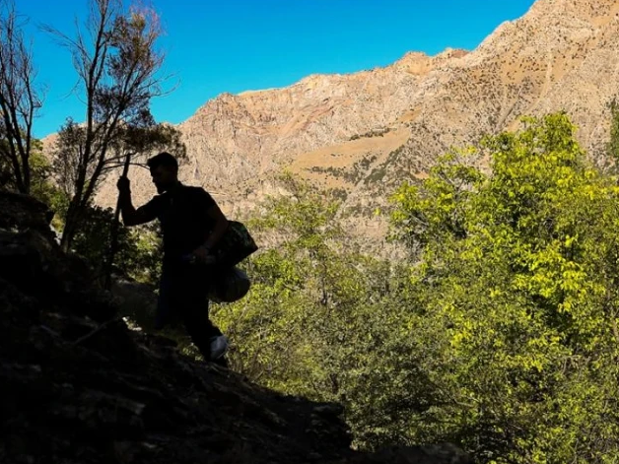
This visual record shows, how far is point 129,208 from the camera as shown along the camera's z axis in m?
6.44

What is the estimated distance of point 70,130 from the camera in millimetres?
25103

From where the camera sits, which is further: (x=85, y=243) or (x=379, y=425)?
(x=85, y=243)

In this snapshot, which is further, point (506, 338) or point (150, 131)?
point (150, 131)

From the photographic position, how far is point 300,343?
21.3m

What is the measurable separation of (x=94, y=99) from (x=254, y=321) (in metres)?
10.3

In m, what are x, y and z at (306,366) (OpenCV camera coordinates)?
(-0.11, 4.77, 19.34)

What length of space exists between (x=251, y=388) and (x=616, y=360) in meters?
14.3

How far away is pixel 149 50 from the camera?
19.6 meters

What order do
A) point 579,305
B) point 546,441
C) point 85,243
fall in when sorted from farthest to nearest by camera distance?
point 85,243
point 579,305
point 546,441

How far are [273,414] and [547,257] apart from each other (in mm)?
14435

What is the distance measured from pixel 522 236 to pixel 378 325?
24.0 ft

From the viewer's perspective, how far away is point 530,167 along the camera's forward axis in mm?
20351

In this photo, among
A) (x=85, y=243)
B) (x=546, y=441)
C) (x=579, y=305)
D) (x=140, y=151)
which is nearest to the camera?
(x=546, y=441)

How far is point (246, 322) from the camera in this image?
2251 centimetres

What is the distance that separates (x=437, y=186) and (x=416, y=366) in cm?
1023

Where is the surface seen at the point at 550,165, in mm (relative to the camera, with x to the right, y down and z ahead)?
(9220, -2556, 20743)

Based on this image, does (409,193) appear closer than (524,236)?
No

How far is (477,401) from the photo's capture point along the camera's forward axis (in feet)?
45.6

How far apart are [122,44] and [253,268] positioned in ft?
50.6

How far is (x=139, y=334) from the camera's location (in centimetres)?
635

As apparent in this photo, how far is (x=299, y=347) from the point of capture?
68.6ft

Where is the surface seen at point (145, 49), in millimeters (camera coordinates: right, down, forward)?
(-5683, -6326, 19449)
